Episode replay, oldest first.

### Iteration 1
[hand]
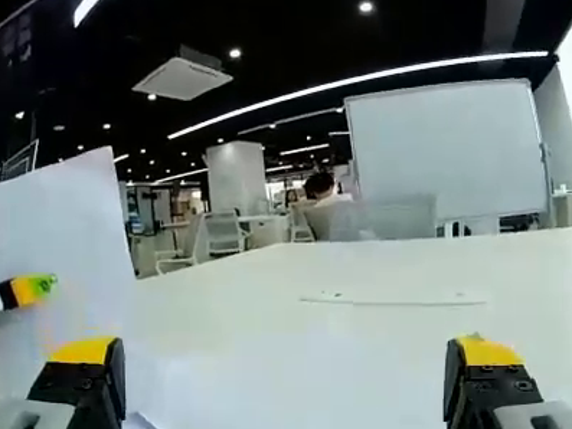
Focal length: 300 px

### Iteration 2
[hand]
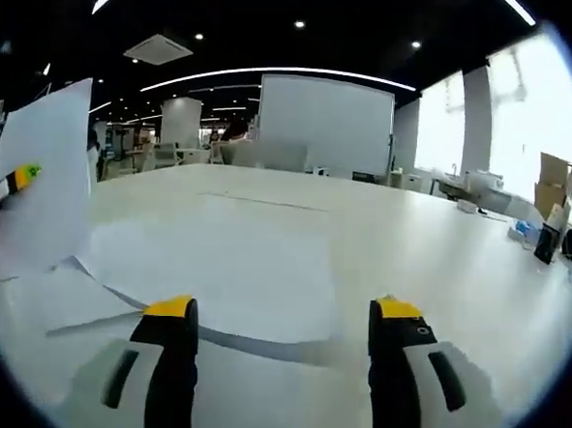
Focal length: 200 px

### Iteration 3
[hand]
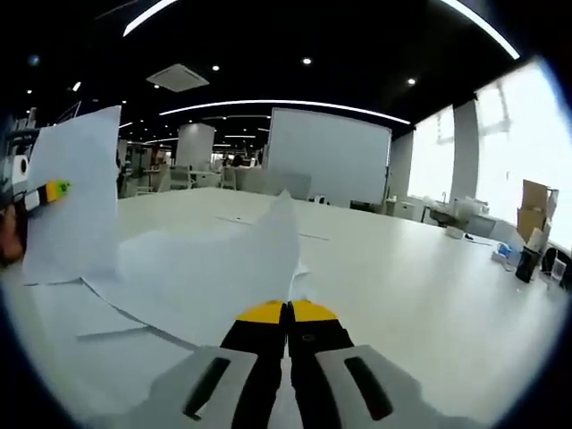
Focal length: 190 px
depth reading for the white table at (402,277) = 27.0 cm
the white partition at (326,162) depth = 127.1 cm
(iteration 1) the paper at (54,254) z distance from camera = 26.3 cm
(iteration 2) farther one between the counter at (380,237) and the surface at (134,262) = the counter at (380,237)
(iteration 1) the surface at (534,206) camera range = 100.8 cm
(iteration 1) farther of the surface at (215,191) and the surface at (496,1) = the surface at (215,191)
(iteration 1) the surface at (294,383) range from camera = 25.0 cm
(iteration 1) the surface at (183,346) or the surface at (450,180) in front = the surface at (183,346)
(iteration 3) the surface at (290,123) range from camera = 122.2 cm
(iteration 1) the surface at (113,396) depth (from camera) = 7.5 cm
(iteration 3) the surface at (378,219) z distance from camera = 80.4 cm
